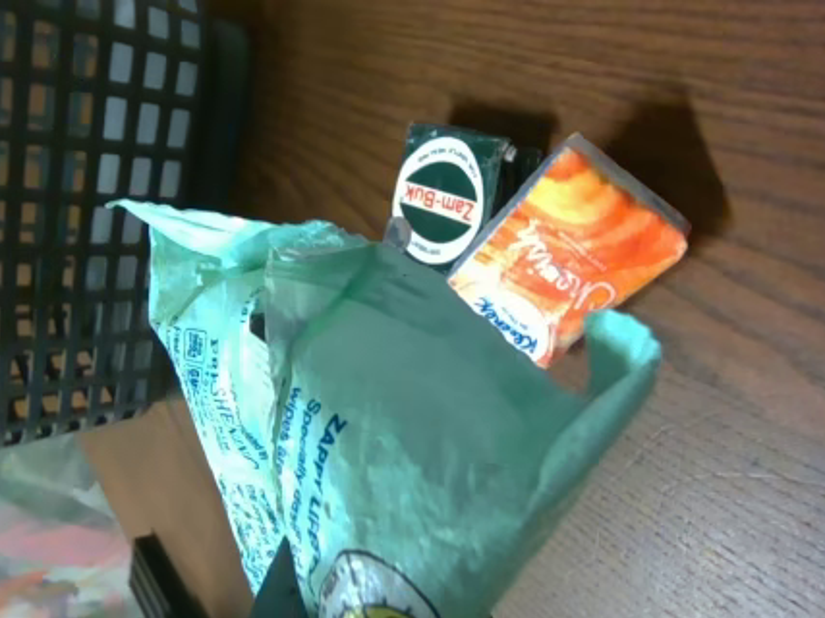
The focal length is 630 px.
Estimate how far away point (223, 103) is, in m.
0.444
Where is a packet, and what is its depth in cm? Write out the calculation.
Location: (586, 238)
Endpoints: (512, 201), (621, 302)
Apparent size = √((621 − 512)² + (302 − 201)²) = 149 px
Actual size ≈ 5.1 cm
Depth = focal length × actual size / apparent size = 630 × 5.1 / 149 = 21.6 cm
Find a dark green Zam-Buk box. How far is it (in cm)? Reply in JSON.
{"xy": [460, 174], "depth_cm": 26.7}
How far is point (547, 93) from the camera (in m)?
0.259
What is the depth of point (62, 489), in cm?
99.0
